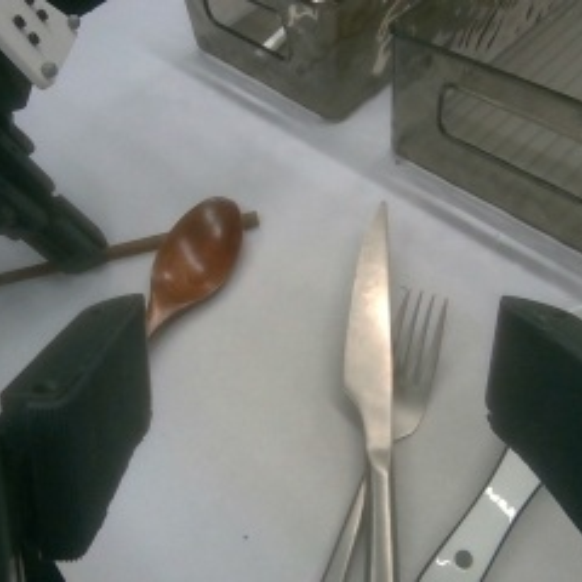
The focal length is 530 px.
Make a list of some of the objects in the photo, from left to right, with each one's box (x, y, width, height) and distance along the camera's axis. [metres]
brown wooden spoon: [146, 196, 96, 141]; 0.271 m
clear plastic bin: [187, 0, 223, 121]; 0.293 m
silver metal fork: [323, 289, 123, 293]; 0.244 m
silver metal knife: [344, 204, 54, 378]; 0.226 m

